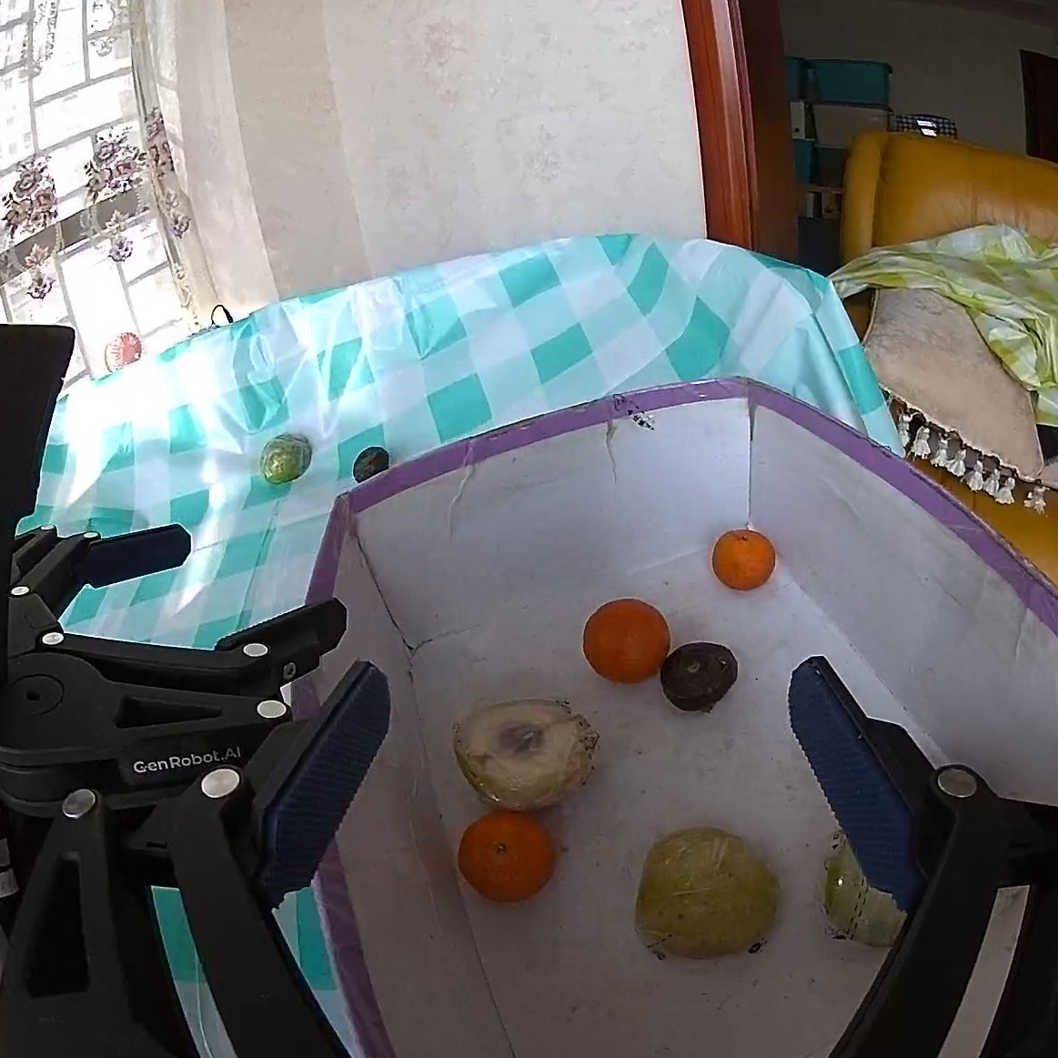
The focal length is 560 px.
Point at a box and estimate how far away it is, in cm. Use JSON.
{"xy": [842, 81], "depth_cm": 258.1}
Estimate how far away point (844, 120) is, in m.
2.777
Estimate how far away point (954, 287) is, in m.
0.697
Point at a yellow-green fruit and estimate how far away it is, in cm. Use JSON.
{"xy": [706, 891], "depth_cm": 17.4}
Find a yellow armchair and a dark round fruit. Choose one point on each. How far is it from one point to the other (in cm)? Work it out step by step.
Yellow armchair: at (918, 184), depth ≈ 92.3 cm
Dark round fruit: at (696, 677), depth ≈ 26.2 cm
Difference in the image plane ≈ 106.1 cm
Depth difference = 92.3 - 26.2 = 66.1 cm
Total distance = √(difference in the image plane² + depth difference²) = √(106.1² + 66.1²) = 125.0 cm
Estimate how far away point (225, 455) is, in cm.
53.9
